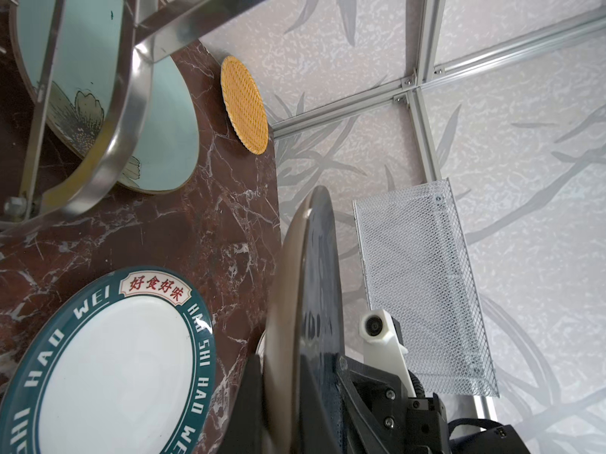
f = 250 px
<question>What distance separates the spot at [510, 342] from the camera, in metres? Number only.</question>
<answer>0.525</answer>
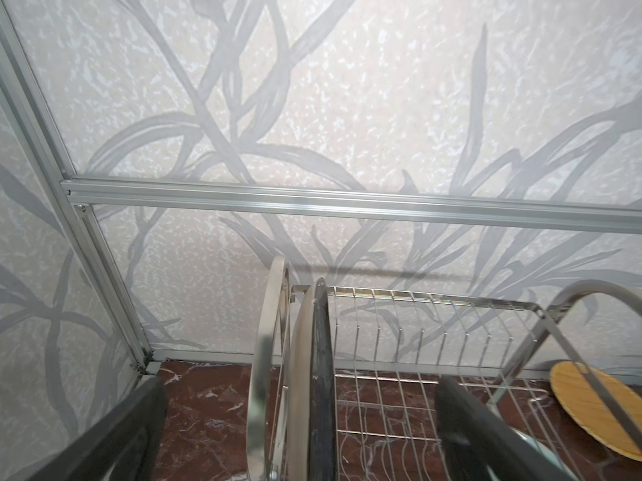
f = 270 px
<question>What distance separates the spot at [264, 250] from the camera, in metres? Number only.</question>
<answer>0.480</answer>
